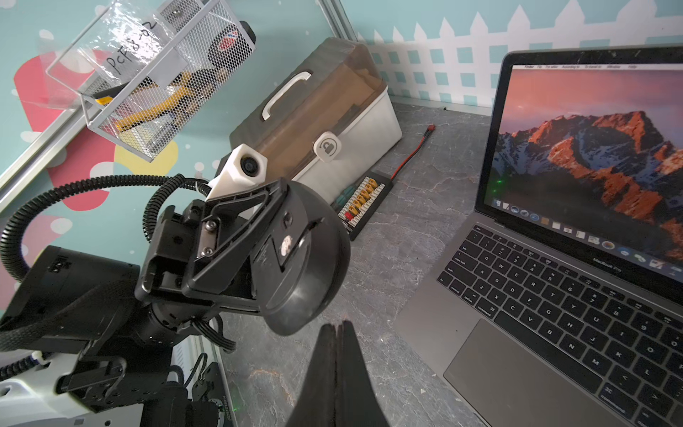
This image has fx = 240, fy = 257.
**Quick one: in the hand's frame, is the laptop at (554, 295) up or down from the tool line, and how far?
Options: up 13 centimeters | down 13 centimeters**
down 13 centimeters

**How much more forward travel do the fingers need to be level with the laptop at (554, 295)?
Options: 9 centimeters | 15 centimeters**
15 centimeters

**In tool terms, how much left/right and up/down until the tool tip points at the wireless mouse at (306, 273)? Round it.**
Left 1 centimeter, then up 2 centimeters

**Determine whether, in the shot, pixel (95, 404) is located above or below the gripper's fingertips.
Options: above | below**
below

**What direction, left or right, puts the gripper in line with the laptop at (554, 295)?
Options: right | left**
right

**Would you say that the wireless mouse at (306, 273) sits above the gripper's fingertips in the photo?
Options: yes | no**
yes

